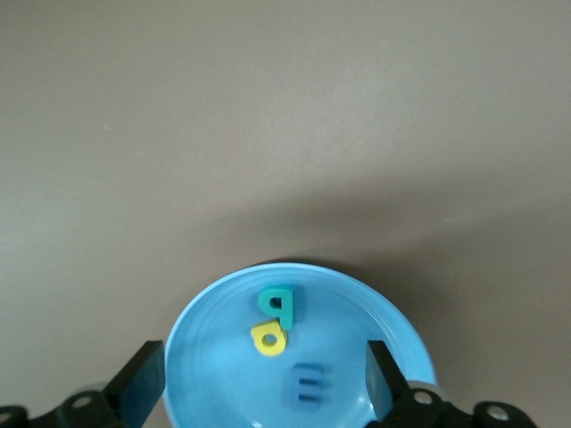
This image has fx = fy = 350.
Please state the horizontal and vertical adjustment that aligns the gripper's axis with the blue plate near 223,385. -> left 4.1 cm, down 7.9 cm
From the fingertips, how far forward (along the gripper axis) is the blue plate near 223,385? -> 10.0 cm
